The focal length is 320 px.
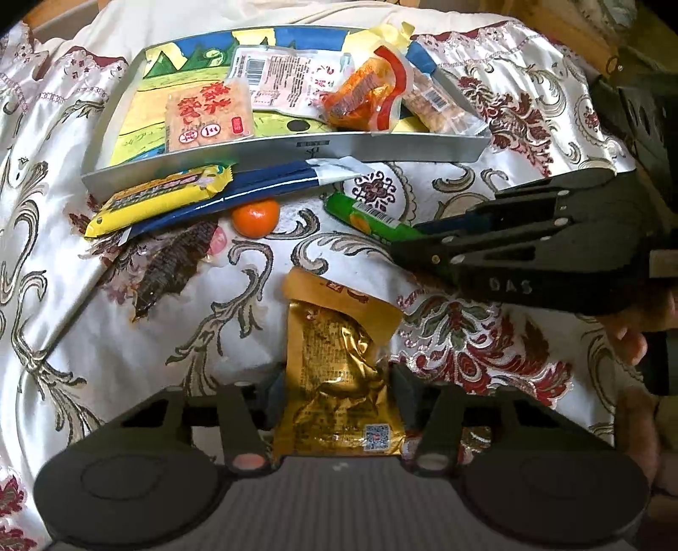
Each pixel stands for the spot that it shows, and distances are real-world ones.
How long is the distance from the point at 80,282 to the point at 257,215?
0.123 metres

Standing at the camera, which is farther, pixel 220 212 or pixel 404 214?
pixel 404 214

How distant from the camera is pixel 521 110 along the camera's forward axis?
0.977 ft

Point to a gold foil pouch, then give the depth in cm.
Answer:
[335,373], 13.7 cm

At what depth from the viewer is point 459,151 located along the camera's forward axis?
24.3 cm

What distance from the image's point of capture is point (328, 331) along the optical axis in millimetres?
145

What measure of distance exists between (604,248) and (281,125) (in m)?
0.254

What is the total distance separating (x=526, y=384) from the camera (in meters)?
0.173

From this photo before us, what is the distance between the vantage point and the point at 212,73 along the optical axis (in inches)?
10.60

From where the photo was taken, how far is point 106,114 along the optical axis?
192mm

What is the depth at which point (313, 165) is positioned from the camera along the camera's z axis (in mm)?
196

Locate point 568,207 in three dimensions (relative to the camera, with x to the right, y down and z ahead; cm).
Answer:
(11.1, -4.3, 12.0)

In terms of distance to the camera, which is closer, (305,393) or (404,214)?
(305,393)

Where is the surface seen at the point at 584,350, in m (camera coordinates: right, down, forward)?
(0.187, 0.043, 0.185)

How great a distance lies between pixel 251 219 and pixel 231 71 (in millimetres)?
203

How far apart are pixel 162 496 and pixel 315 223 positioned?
0.198m

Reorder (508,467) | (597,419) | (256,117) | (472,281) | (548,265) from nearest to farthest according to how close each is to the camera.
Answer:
(508,467) < (548,265) < (472,281) < (597,419) < (256,117)

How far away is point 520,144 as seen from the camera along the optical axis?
25.6cm
